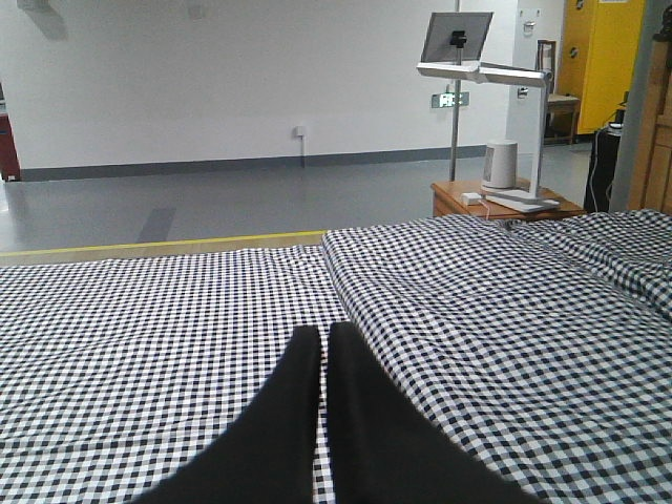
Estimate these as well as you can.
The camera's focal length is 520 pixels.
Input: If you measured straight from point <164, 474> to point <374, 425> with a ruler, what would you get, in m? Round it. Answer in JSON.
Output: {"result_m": 0.75}
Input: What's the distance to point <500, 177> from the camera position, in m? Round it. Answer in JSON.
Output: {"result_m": 1.96}
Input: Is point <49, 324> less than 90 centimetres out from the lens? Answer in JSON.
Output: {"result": false}
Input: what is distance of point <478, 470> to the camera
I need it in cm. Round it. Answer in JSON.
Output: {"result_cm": 6}
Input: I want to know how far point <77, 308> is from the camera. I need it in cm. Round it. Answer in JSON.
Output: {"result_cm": 120}
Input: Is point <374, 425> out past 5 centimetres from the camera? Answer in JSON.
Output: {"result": true}
